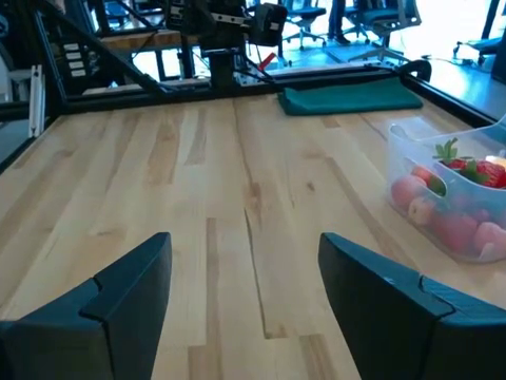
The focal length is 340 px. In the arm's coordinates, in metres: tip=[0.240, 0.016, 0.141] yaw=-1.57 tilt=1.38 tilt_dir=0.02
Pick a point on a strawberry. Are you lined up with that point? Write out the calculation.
Strawberry: at (482, 172)
Spot straight below the gripper: below the picture
Error right in the picture ≈ 0.212 m
Error up in the picture ≈ 0.187 m
Picture right, in the arm's axes = (cos(yaw), sin(yaw)) = (cos(-1.57), sin(-1.57)) = (0.001, -1.000)
Picture up, in the arm's axes = (-sin(yaw), cos(yaw)) = (1.000, 0.001)
Move = error right · picture right + error up · picture up = 0.212 · (0.001, -1.000) + 0.187 · (1.000, 0.001) = (0.187, -0.212) m
Goal = tip + move = (0.240, 0.016) + (0.187, -0.212) = (0.427, -0.196) m
Length of the move = √(0.187² + (-0.212)²) = 0.283 m
Lined up (within 0.02 m)? 0.283 ≥ 0.02, so no
